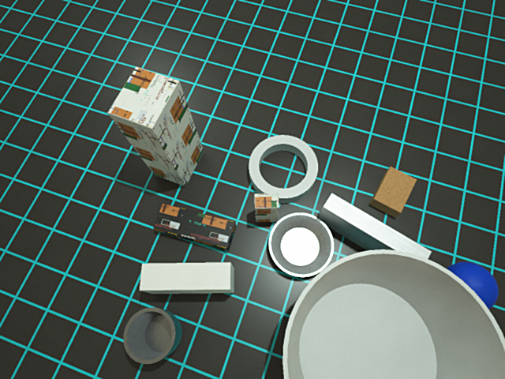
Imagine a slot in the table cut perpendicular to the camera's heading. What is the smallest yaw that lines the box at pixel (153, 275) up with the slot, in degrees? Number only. 1
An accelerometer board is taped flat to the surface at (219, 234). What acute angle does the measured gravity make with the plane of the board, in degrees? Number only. 90
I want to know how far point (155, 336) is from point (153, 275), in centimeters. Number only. 9.6
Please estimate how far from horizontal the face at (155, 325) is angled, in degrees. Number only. 0
